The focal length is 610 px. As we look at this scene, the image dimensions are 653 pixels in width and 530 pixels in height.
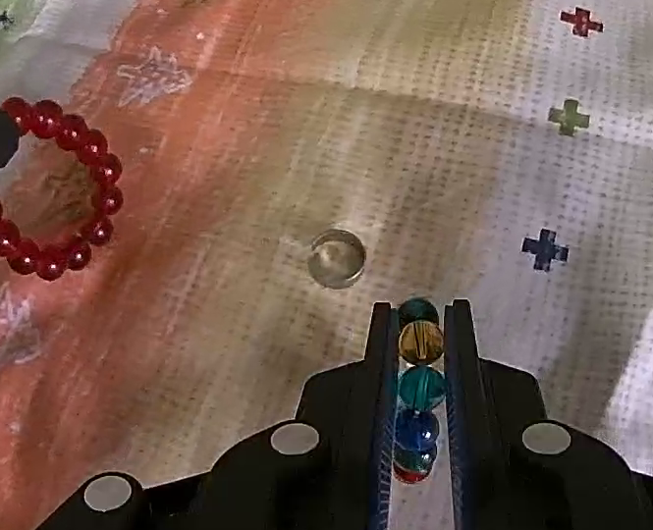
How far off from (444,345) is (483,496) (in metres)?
0.045

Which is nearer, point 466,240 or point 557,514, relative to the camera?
point 557,514

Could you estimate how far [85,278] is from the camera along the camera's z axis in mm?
231

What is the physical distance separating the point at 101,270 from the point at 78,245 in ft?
0.055

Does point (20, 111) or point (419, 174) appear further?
point (419, 174)

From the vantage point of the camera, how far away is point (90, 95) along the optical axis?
273 mm

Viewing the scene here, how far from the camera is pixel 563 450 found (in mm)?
76

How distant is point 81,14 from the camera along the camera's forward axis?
30.1cm

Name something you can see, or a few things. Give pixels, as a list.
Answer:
- red bead bracelet [57,189]
- small ring [337,258]

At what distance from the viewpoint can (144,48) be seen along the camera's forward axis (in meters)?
0.282

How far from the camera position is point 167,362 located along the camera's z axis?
210 millimetres

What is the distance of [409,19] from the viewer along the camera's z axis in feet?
0.842

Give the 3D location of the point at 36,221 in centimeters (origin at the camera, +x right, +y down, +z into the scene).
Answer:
(-12.9, -1.5, 24.5)

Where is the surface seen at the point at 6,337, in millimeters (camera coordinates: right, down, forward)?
(-131, 33, 221)

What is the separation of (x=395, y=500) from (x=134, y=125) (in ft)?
0.625

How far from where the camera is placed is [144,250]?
0.762ft

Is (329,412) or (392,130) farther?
(392,130)

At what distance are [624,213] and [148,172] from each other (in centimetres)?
19.1
